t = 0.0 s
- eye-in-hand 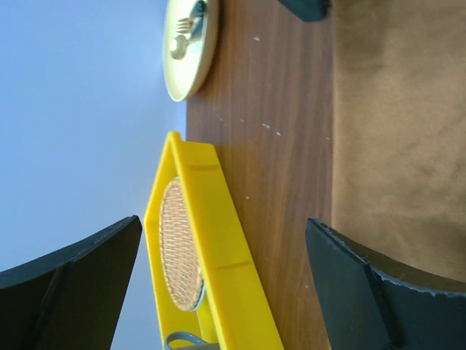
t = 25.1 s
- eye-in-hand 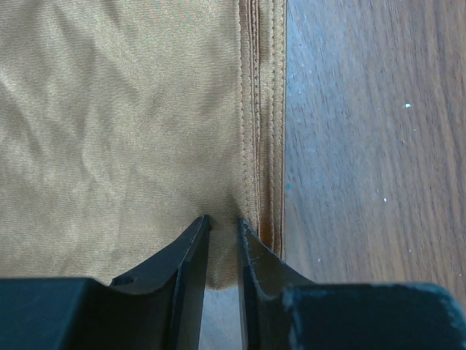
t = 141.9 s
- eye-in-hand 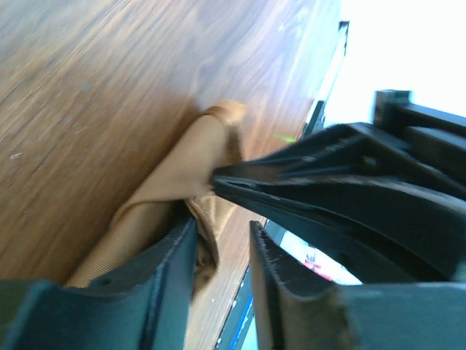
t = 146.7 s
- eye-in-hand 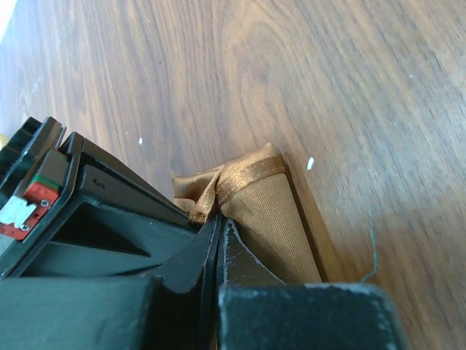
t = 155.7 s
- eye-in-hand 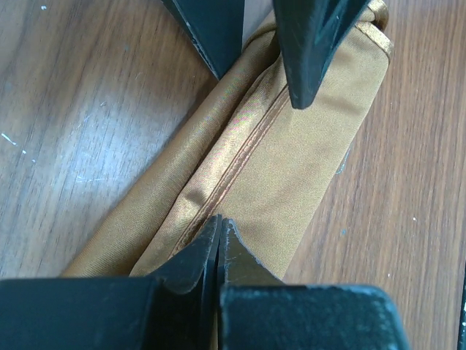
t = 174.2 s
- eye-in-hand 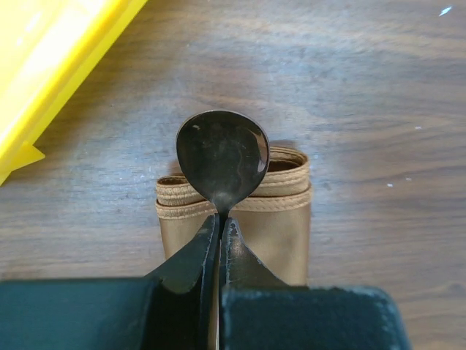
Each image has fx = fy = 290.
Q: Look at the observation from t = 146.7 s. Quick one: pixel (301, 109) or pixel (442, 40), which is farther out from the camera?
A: Pixel (301, 109)
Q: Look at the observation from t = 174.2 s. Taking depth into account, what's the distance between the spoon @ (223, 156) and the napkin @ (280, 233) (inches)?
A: Around 2.6 inches
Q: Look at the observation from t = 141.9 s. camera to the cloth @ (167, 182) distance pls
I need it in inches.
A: Around 5.5 inches
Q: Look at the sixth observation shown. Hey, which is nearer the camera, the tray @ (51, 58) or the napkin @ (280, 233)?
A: The tray
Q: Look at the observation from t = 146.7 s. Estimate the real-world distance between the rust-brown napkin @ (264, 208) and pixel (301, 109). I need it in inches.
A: Around 2.0 inches
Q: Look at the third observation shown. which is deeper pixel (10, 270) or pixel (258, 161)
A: Pixel (258, 161)
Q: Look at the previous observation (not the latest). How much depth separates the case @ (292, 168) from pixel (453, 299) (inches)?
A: Around 2.4 inches
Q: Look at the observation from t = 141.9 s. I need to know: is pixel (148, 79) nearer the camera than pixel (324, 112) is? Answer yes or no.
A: Yes
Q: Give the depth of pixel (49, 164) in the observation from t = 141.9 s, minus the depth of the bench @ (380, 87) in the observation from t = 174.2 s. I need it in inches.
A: -2.4 inches
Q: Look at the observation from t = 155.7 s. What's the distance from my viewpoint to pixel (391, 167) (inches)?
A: Around 8.3 inches
